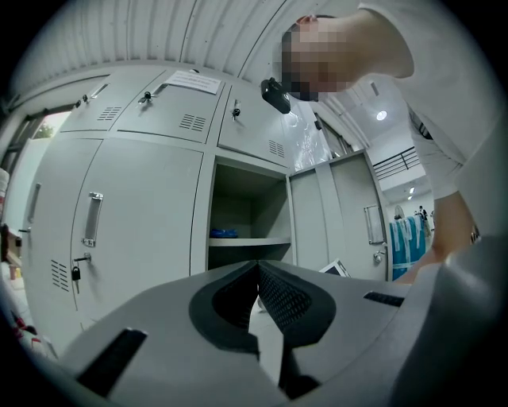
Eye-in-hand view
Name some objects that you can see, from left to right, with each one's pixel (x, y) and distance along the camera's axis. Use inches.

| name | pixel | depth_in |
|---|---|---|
| blue object | [214, 233] | 16.3 |
| grey metal locker | [250, 125] | 14.9 |
| clear plastic sheet | [307, 145] | 25.5 |

